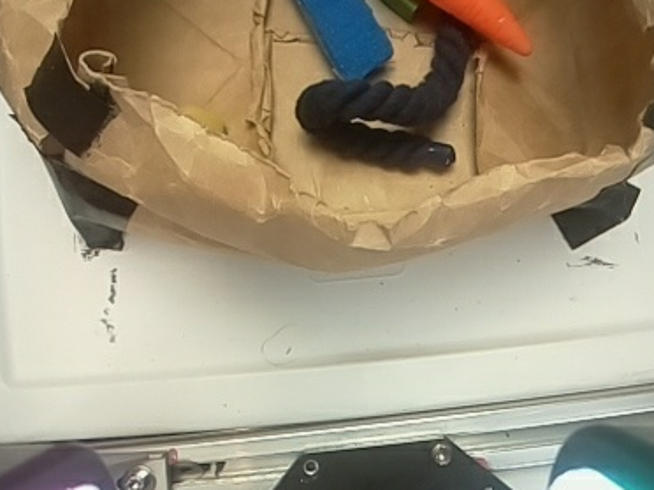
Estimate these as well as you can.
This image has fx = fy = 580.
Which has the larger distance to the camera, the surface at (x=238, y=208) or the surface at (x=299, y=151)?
the surface at (x=299, y=151)
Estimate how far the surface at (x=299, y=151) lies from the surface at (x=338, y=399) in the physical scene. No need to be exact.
12 cm
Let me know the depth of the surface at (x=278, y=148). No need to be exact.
28 cm
